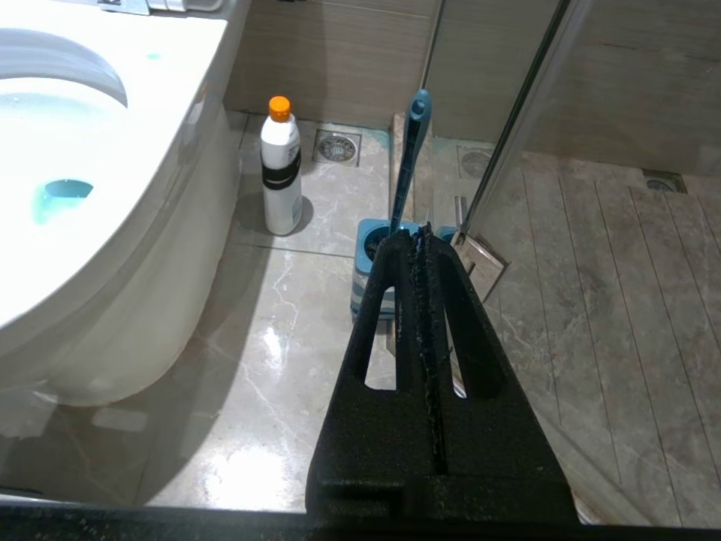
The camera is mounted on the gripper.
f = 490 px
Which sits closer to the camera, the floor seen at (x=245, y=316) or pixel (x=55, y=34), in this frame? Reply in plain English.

That would be pixel (x=55, y=34).

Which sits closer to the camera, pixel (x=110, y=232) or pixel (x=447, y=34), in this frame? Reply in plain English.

That would be pixel (x=110, y=232).

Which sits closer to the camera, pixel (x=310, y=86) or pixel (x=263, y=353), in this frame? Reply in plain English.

That would be pixel (x=263, y=353).

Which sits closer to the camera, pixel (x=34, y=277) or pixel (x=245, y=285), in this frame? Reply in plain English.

That would be pixel (x=34, y=277).

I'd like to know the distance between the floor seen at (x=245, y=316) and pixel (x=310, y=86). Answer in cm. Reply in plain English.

Looks like 48.1 cm.

